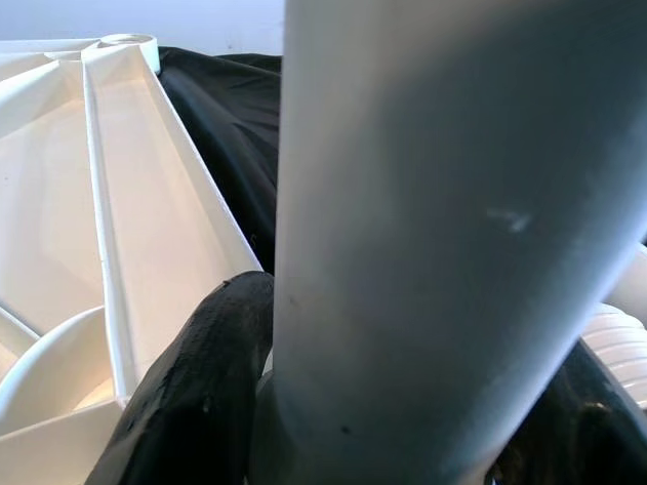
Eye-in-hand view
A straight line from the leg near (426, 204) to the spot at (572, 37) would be 2.1 centimeters long.
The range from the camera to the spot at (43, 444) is 8.0 centimeters.
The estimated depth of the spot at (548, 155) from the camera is 4.3 centimeters.
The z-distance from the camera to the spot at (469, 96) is 4.3 centimeters.
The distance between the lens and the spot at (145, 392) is 6.2 centimeters.
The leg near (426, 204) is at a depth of 4.8 centimeters.
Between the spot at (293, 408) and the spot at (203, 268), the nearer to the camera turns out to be the spot at (293, 408).
